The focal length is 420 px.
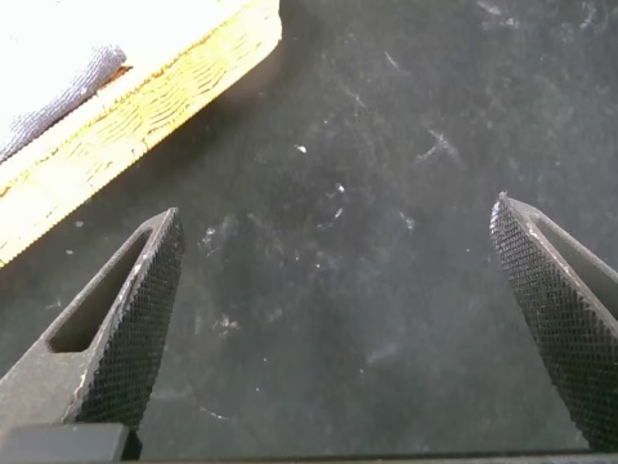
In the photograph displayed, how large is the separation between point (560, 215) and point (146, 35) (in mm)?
302

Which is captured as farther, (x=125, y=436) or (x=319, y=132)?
(x=319, y=132)

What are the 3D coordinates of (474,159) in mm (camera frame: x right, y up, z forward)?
(113, 50, 284)

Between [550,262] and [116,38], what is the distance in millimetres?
286

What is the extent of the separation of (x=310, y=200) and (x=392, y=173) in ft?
0.188

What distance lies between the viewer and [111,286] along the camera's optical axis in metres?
0.090

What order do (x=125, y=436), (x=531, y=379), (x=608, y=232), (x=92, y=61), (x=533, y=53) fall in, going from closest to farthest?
(x=125, y=436), (x=92, y=61), (x=531, y=379), (x=608, y=232), (x=533, y=53)

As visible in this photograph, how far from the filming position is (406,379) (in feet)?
0.805

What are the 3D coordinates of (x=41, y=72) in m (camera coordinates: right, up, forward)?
(-0.129, 0.076, 0.196)

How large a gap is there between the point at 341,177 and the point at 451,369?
13.5 cm

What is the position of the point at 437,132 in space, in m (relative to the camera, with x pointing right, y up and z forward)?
(0.088, 0.068, 0.286)

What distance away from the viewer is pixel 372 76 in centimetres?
29.0

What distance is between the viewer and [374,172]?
10.76 inches

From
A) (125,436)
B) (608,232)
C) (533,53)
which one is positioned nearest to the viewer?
(125,436)

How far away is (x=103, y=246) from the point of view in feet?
0.805

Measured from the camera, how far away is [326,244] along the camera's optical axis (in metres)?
0.259

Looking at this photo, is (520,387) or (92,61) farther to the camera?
(520,387)

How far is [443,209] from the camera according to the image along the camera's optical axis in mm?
273

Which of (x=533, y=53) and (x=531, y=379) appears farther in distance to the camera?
(x=533, y=53)

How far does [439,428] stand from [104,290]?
219 mm

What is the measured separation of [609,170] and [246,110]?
258 millimetres

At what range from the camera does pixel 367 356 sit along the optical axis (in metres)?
0.246

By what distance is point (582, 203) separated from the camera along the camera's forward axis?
0.286 meters
